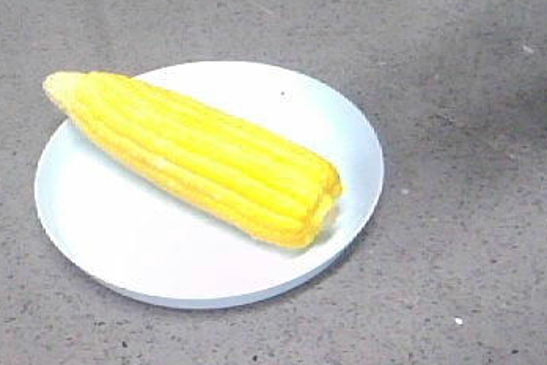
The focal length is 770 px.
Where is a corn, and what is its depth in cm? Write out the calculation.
Pixel: (214, 159)
Opposite edges: (167, 191), (207, 106)
Span in the image = sqrt((207 - 167)**2 + (191 - 106)**2) = 94 px
Actual span ~ 4.7 cm
Distance = focal length * actual span / span in the image = 770 * 4.7 / 94 = 38.5 cm
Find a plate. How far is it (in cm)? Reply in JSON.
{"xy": [139, 241], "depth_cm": 39.5}
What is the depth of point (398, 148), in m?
0.427
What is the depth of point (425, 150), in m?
0.424
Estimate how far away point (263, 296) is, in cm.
35.9
